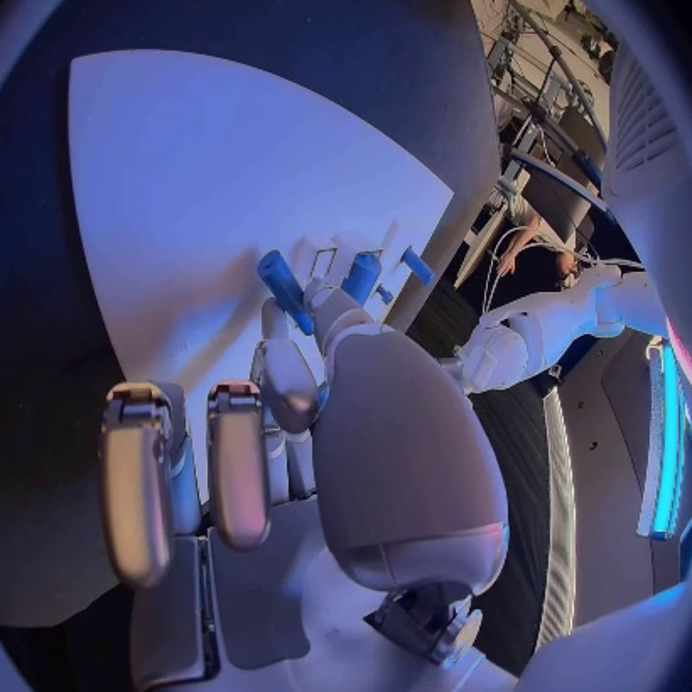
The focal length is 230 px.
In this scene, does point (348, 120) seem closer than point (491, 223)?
Yes

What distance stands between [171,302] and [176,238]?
0.026 m

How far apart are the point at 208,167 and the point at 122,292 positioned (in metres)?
0.053

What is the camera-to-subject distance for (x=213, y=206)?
7.8 cm

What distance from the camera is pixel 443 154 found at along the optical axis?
0.203m

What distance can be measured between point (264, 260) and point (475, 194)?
1.622 ft

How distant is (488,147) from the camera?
0.983 ft

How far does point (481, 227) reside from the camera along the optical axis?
142.3 centimetres

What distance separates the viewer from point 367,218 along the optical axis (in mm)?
171

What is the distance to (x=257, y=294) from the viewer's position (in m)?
0.130

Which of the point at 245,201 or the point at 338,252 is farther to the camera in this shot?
the point at 338,252

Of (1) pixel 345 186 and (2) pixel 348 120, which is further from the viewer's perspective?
(1) pixel 345 186

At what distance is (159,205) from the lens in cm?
6.0

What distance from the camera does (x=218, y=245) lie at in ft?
0.299

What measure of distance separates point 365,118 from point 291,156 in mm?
53

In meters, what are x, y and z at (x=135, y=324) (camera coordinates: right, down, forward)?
(-0.093, -0.009, 0.074)

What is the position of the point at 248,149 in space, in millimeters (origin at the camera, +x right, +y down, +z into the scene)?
(-38, -66, 75)

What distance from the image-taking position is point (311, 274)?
13.9cm

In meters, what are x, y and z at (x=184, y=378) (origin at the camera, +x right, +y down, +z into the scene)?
(-0.099, 0.015, 0.118)

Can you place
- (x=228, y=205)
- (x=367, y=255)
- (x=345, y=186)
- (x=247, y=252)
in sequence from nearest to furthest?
(x=228, y=205) → (x=247, y=252) → (x=345, y=186) → (x=367, y=255)

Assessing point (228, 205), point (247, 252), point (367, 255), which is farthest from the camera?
point (367, 255)

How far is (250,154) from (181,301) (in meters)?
0.062

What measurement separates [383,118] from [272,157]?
81 mm
